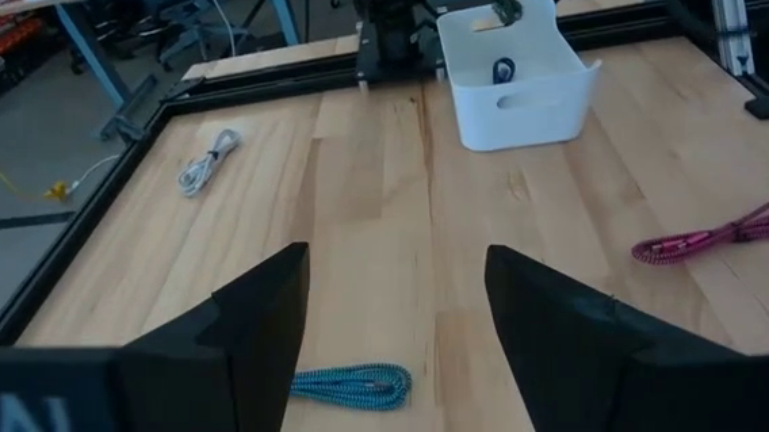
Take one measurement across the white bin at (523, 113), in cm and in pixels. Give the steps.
True span ≈ 15.8 cm
Edge pixels: (453, 86), (582, 62)
Span in the image = √((582 − 453)² + (86 − 62)²) = 131 px
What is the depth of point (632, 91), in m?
0.489
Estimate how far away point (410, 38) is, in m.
0.592
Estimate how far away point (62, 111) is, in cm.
316.6
